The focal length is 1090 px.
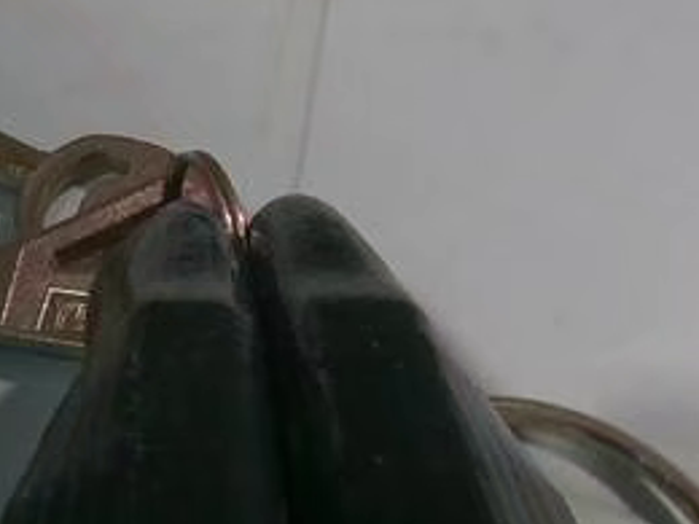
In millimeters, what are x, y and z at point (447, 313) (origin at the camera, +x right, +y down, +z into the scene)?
(10, 5, 121)

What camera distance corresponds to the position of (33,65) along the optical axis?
13.5 centimetres

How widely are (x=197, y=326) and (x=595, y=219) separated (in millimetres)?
68

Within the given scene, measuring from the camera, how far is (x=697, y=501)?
0.359 ft

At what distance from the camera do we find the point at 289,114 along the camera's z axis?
13.5 cm

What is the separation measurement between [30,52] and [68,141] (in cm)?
1.9

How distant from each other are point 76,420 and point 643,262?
0.08 metres

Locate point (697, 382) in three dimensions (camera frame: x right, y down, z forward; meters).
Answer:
(0.035, 0.012, 0.120)

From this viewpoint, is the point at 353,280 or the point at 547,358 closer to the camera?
the point at 353,280

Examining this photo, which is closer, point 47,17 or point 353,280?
point 353,280

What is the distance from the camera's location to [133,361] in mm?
75

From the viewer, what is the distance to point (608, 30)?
0.15 metres

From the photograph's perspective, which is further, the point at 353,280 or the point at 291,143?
the point at 291,143

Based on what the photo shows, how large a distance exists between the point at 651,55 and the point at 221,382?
10.1cm

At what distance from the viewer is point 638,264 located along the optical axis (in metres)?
0.13

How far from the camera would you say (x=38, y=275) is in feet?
0.37

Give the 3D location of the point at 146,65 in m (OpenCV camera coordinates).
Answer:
(-0.026, -0.025, 0.137)

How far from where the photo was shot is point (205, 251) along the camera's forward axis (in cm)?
10.0

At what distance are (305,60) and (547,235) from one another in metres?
0.04

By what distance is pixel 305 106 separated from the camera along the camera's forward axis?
13.7 cm

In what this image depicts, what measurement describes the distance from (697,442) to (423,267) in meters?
0.03
